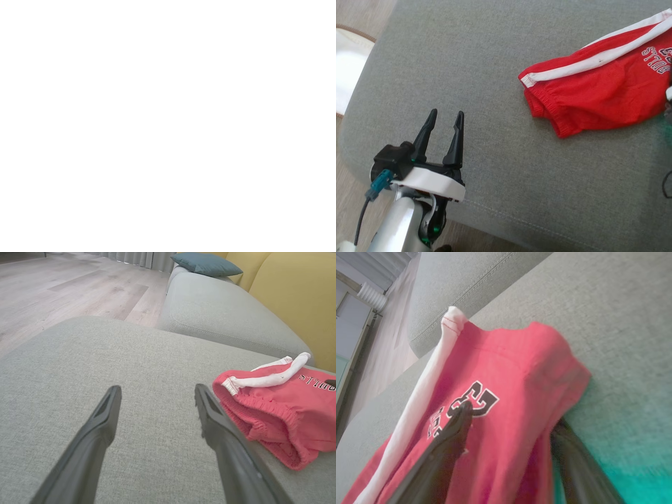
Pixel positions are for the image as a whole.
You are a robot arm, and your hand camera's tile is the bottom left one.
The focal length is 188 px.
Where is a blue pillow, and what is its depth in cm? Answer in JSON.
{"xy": [204, 264], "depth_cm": 149.2}
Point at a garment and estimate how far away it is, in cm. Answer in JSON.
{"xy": [294, 411], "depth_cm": 19.2}
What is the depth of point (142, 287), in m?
2.183
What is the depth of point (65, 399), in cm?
22.4
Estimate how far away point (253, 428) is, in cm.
19.7
